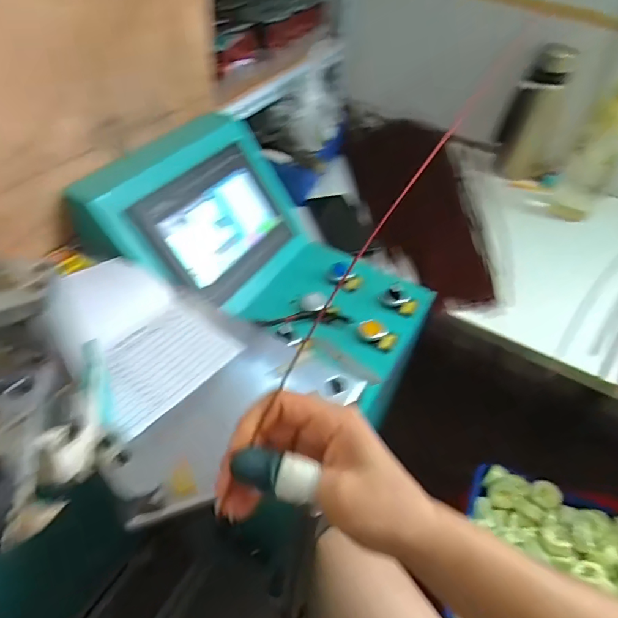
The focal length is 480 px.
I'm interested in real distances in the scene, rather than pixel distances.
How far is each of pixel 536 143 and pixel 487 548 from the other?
0.872 m

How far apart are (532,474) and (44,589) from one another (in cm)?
110.4

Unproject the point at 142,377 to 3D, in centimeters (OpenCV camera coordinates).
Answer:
(-14.6, 6.0, 41.9)

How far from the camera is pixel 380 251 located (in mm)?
758

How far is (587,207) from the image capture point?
2.952ft

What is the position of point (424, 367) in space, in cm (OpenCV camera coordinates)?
(32.1, 16.2, 132.6)

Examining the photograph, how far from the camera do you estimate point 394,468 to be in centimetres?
28.7

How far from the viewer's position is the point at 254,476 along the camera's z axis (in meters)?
0.270

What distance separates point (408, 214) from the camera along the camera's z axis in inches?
32.42

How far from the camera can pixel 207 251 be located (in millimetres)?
678

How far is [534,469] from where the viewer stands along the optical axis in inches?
47.55

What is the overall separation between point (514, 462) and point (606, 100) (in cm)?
85.8

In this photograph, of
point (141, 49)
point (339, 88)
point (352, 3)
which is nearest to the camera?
point (141, 49)

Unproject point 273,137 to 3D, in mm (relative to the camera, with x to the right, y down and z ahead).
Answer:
(-62, -300, 841)

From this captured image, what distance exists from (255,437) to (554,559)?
20.98 inches

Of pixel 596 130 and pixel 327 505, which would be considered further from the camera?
pixel 596 130

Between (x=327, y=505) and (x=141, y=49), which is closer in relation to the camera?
(x=327, y=505)

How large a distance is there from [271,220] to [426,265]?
0.937 feet

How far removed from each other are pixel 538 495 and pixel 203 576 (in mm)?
736

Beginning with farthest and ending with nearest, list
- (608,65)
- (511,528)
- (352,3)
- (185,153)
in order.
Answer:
(352,3) > (608,65) > (511,528) > (185,153)

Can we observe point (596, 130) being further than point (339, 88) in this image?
No

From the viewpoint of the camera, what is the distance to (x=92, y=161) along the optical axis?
53.2 centimetres

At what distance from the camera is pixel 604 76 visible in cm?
87.1
